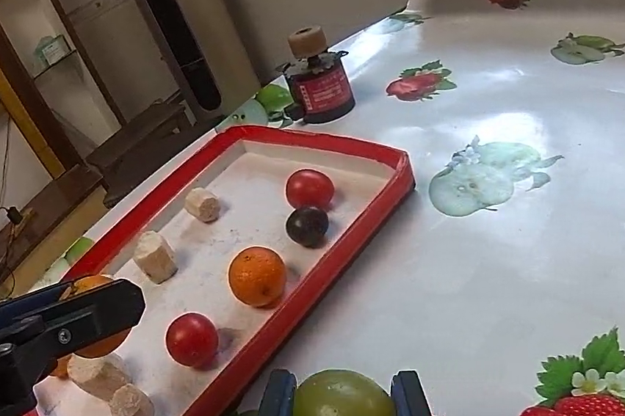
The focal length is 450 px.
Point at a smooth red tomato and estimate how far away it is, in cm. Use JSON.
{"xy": [191, 337], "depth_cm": 24.7}
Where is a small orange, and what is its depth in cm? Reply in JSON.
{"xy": [256, 274], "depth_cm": 26.3}
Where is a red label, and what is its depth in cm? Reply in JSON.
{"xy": [326, 92], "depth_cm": 40.7}
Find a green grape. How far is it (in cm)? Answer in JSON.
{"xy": [342, 412], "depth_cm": 10.9}
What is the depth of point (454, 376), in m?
0.213
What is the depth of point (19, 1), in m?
1.358
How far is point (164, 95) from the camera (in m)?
2.075
